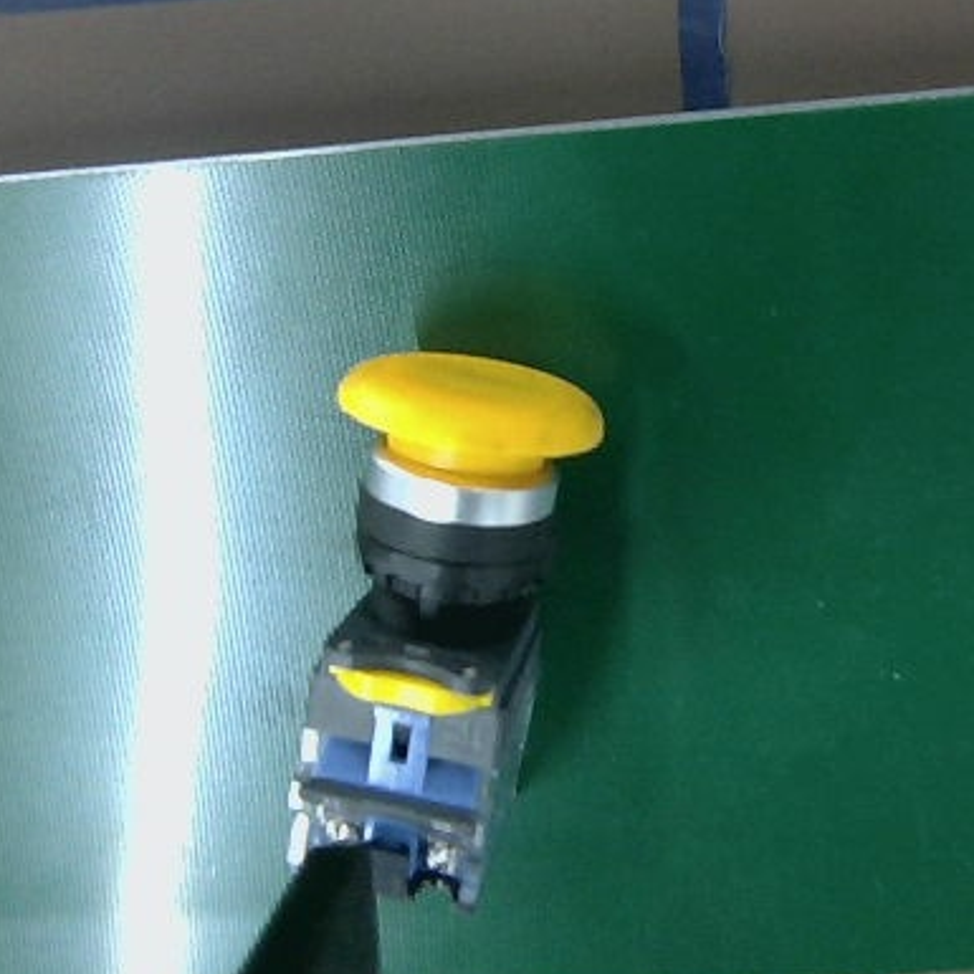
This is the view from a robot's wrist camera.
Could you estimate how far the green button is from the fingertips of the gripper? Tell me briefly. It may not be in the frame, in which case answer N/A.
N/A
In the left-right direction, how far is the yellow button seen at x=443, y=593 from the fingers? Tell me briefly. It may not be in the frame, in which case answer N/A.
0.040 m left.
